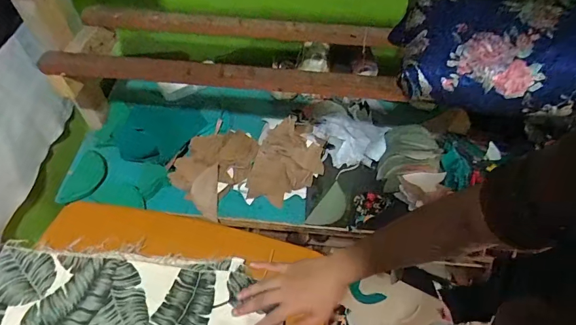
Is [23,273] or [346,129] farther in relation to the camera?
[346,129]

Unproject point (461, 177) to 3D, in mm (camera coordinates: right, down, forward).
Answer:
(349, 31, 791)

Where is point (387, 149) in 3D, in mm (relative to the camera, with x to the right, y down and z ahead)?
(207, -28, 813)

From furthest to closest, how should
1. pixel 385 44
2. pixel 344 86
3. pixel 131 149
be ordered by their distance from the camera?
pixel 131 149
pixel 385 44
pixel 344 86

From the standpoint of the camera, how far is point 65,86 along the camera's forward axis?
706mm

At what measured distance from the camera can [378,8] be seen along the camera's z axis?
0.941 meters

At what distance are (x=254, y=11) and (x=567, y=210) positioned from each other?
34.56 inches

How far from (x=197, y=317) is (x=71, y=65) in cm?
47.3

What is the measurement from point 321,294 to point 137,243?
31.0 cm

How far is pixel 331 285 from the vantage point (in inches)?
20.57

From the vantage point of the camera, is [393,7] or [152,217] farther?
[393,7]

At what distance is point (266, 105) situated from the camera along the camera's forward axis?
3.077ft

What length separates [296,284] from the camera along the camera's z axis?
53.8cm

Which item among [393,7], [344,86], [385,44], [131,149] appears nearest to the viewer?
[344,86]

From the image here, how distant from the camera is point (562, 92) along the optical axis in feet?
1.846

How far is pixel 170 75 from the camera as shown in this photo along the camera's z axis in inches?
26.18

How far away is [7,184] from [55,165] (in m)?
0.164

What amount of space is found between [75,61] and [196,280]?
43.0 centimetres

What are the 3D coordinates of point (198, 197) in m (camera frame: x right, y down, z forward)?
(-0.177, 0.070, 0.779)

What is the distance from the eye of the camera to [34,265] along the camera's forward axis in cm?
60.2

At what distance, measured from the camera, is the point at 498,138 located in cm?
88.9

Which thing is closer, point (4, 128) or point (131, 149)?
point (4, 128)

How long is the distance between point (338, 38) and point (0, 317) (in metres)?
0.712
